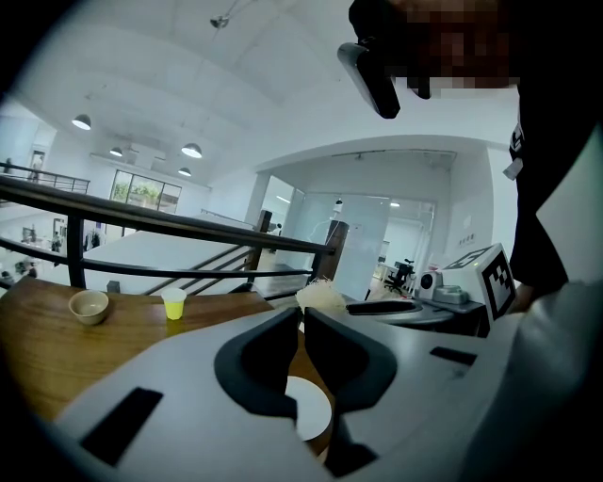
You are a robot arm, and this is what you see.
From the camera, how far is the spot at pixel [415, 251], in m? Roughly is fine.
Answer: Approx. 3.84 m
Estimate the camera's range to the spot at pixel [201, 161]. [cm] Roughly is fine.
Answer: Approx. 412 cm
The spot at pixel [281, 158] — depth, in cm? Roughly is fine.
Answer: Approx. 237 cm
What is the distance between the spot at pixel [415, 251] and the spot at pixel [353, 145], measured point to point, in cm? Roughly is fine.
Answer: Approx. 412 cm
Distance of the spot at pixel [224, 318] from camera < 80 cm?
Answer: Yes
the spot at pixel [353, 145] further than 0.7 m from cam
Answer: Yes
